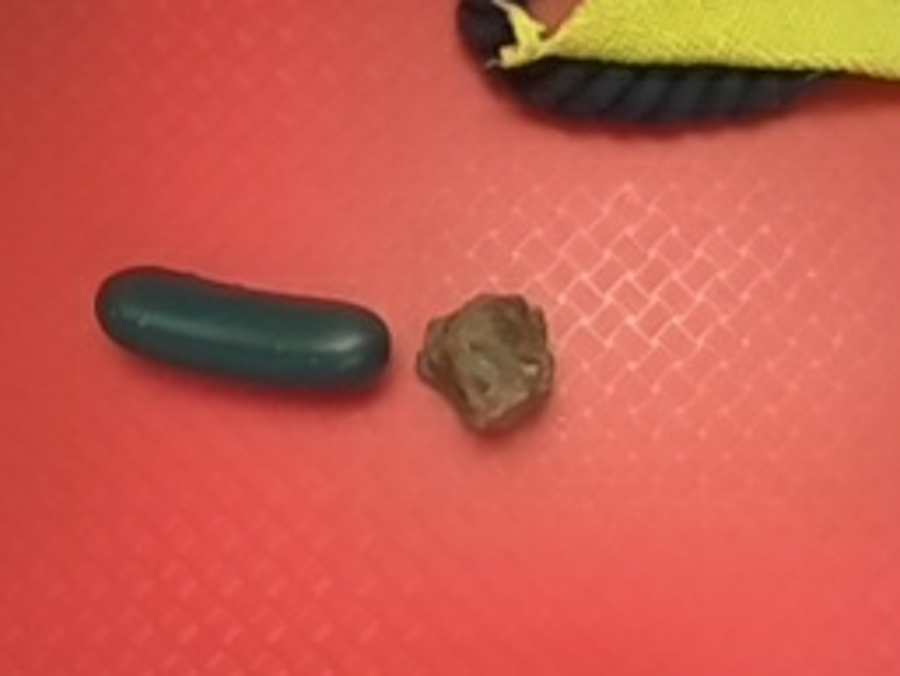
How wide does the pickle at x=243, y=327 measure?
0.9 in
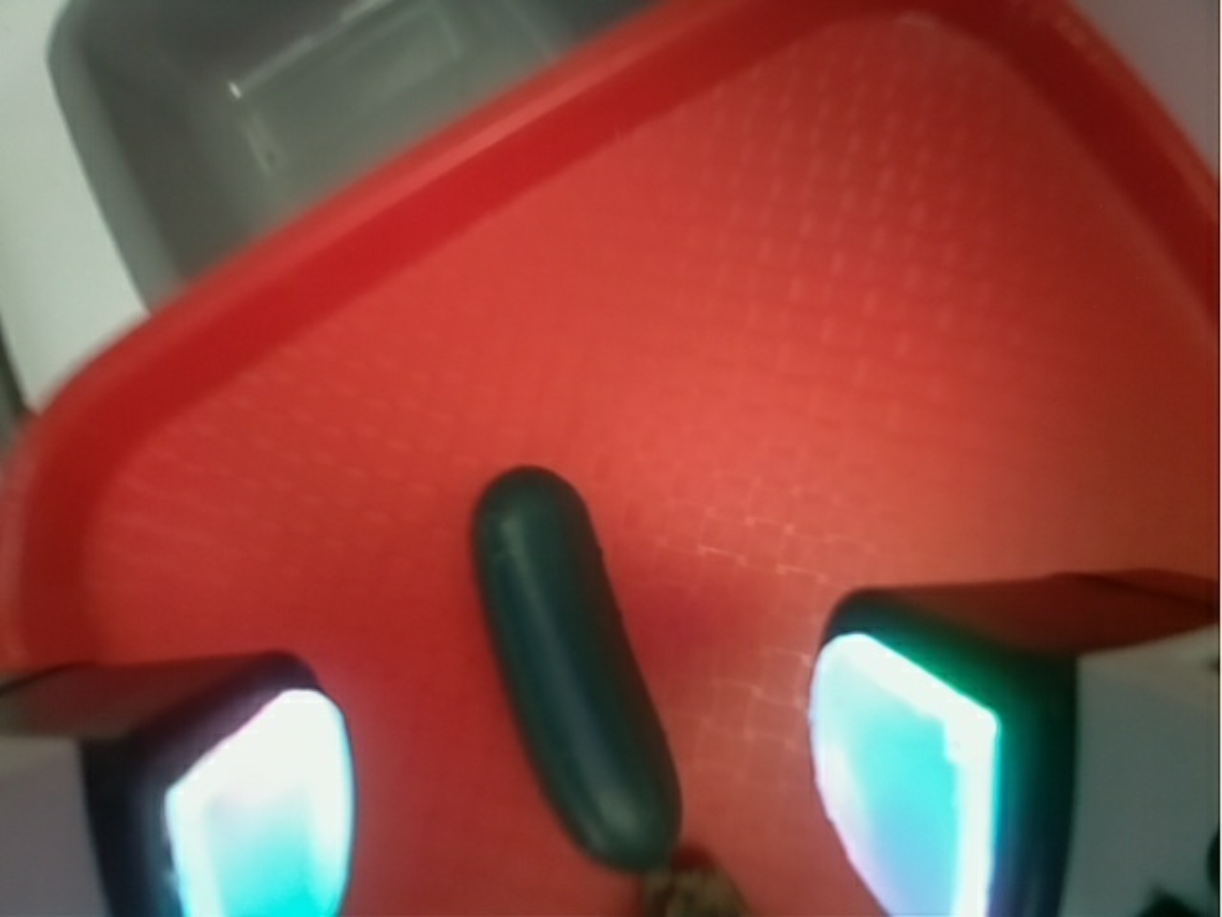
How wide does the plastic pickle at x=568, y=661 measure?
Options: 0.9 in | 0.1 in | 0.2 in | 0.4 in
0.9 in
